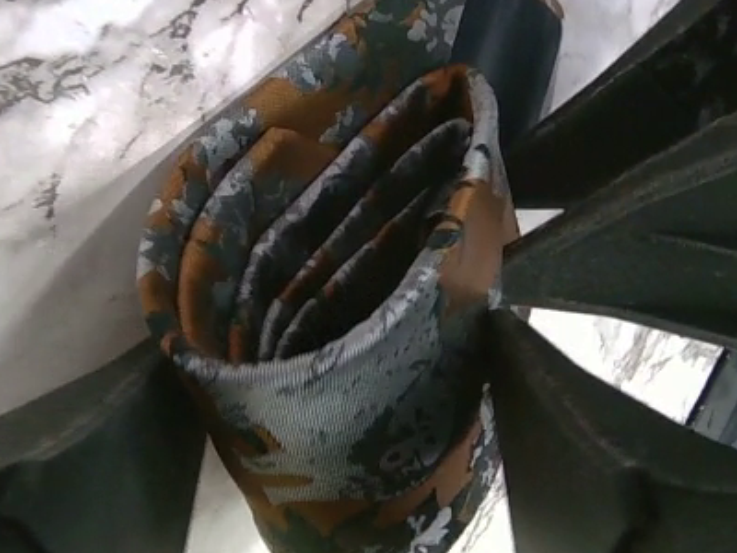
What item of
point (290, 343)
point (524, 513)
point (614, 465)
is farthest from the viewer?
point (290, 343)

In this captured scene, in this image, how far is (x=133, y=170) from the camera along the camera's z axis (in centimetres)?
13.7

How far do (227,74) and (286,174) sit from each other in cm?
2.4

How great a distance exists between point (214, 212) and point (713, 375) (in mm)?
340

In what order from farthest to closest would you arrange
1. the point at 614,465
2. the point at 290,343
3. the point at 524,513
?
the point at 290,343 → the point at 524,513 → the point at 614,465

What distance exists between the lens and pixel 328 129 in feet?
0.529

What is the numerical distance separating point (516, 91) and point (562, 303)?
7.0 centimetres

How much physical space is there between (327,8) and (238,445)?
0.098m

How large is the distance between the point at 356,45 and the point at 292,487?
96 mm

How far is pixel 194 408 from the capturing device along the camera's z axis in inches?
5.04

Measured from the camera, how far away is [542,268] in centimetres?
15.4

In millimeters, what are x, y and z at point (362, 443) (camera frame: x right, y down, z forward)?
(-1, 26, 117)

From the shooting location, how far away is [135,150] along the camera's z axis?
0.137 meters

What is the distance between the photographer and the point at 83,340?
138mm

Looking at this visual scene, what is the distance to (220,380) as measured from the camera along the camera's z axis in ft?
0.354

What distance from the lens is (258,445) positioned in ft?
0.379

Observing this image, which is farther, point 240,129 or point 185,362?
point 240,129

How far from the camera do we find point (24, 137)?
0.402ft

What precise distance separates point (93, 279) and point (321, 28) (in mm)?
74

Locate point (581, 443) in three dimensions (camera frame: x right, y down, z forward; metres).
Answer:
(0.024, 0.019, 0.081)

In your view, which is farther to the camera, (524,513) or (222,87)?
(222,87)

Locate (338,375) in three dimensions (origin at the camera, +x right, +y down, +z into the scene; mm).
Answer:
(-4, 14, 106)
